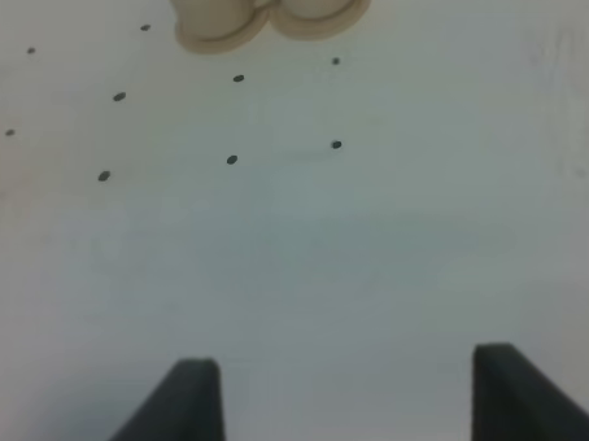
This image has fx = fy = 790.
Camera-to-spot at pixel (x=108, y=402) range?
A) 24.3 cm
B) 38.3 cm
B
What depth would a depth sensor at the camera report for the spot at pixel (x=195, y=215)?
A) 24.4 cm
B) 44.1 cm
B
Camera distance of the spot at pixel (x=393, y=70)?
A) 25.5 cm
B) 46.6 cm
C) 85.1 cm
B
What's the camera's distance to the spot at pixel (x=216, y=107)?
A) 34.7 cm
B) 98.4 cm
C) 49.1 cm
D) 69.5 cm
C
Check which of the spot at pixel (x=157, y=200) and the spot at pixel (x=408, y=302) is farther from the camera.
A) the spot at pixel (x=157, y=200)
B) the spot at pixel (x=408, y=302)
A
Distance of the spot at pixel (x=411, y=65) from camera < 100 cm?
A) Yes
B) No
A
Measure how far the spot at pixel (x=408, y=302) and the spot at pixel (x=393, y=70) are from each other.
A) 3.6 cm
B) 9.7 cm
C) 15.9 cm
D) 5.9 cm
C
